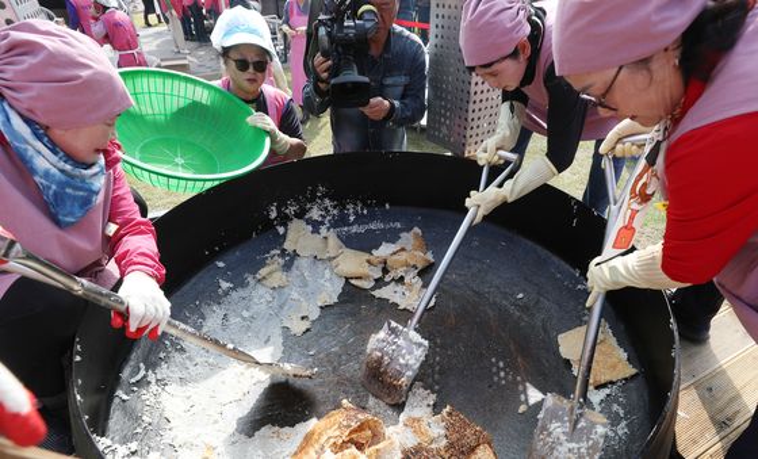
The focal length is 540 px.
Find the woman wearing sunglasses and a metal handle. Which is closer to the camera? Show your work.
Woman wearing sunglasses: at (253, 84), depth: about 229.2 cm
Metal handle: at (600, 301), depth: about 152.0 cm
Depths: 152.0 < 229.2
Answer: metal handle
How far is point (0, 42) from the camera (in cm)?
132.1
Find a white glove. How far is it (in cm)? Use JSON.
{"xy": [630, 272], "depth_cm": 143.6}
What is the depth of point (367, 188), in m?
2.325
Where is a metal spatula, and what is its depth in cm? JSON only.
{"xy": [405, 341], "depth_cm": 158.8}
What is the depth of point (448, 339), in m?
1.792
